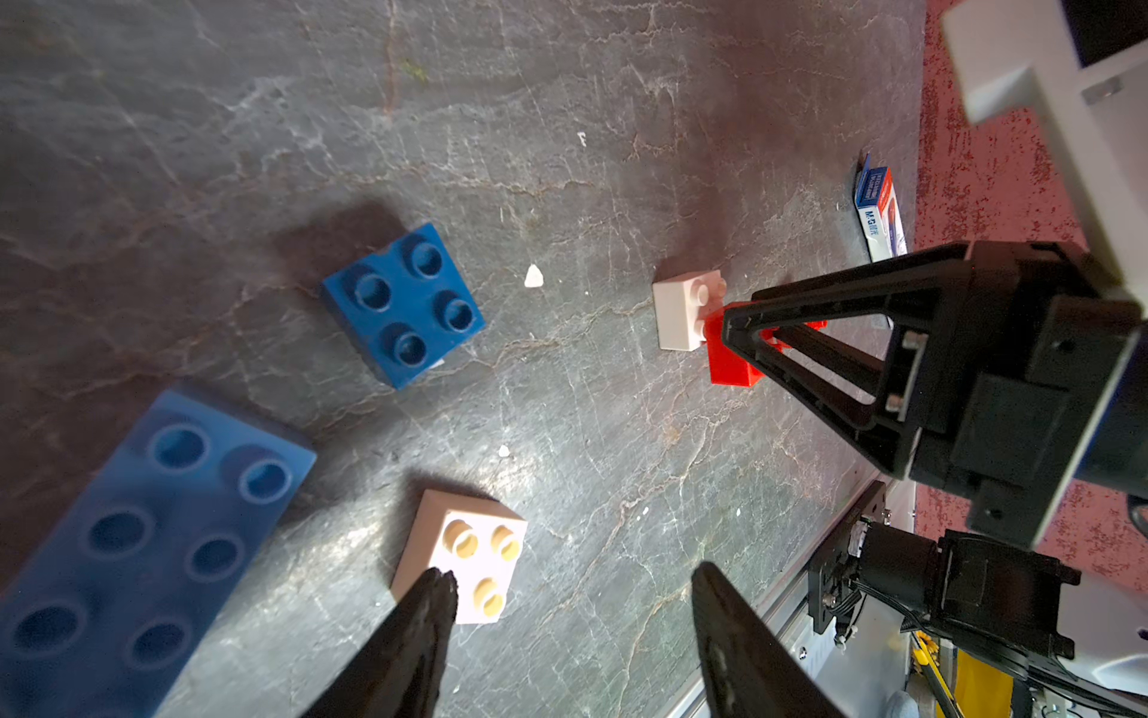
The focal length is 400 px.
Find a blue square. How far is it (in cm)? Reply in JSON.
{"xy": [405, 303], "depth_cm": 10.8}
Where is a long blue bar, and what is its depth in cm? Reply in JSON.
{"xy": [142, 545], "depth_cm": 7.6}
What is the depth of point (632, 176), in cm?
18.7
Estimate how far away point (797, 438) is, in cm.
33.2
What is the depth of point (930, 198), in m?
0.565
